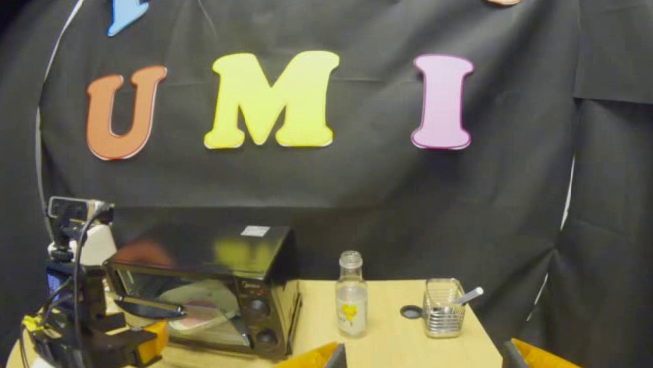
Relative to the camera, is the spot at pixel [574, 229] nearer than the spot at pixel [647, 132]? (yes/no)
No.
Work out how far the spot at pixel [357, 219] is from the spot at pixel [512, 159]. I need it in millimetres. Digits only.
467
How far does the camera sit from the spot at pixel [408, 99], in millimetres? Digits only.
776
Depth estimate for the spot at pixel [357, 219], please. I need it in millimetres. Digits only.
823
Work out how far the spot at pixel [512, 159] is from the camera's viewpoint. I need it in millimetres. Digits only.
759
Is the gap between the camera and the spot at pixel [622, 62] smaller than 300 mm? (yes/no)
No.
